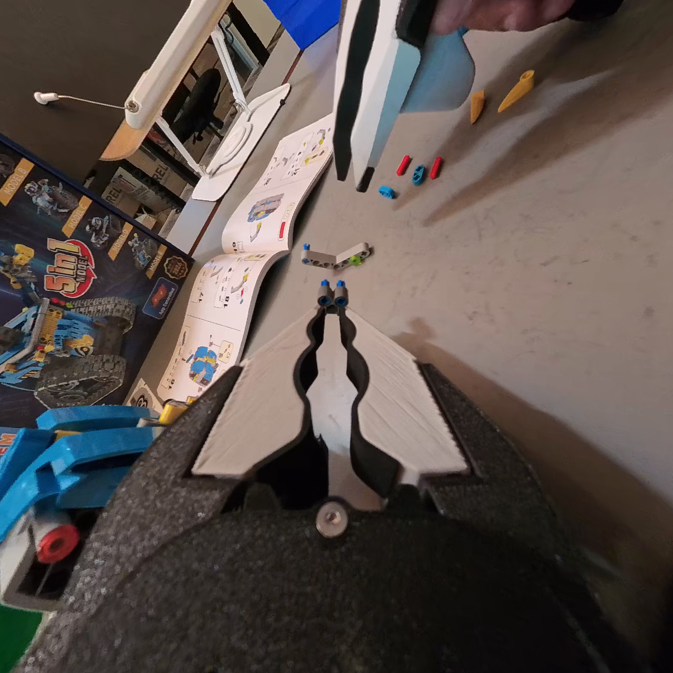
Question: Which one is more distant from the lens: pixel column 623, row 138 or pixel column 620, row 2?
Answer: pixel column 620, row 2

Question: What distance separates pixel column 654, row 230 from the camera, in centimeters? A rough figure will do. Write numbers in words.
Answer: eleven centimetres

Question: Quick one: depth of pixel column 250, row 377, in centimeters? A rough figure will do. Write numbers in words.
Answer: nine centimetres

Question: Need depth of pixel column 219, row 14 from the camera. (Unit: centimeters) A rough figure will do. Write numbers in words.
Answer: thirty-six centimetres

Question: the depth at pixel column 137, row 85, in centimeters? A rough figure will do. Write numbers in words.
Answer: thirty-two centimetres

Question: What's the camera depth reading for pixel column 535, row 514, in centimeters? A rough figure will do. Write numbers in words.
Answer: six centimetres

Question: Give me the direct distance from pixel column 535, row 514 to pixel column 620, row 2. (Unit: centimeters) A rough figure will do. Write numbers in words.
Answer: twenty-seven centimetres

